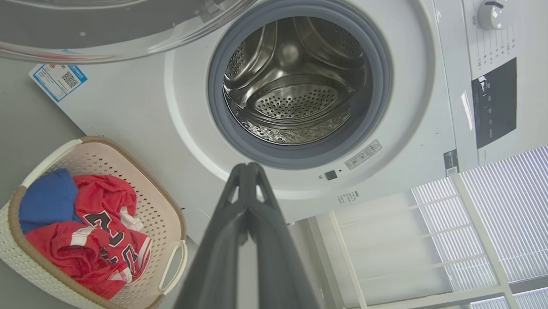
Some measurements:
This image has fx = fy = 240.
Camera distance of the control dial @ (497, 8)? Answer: 14.3 inches
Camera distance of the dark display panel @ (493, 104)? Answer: 18.1 inches
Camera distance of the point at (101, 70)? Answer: 17.0 inches
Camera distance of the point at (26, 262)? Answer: 11.8 inches
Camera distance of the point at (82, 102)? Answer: 18.6 inches
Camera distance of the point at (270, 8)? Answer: 15.3 inches
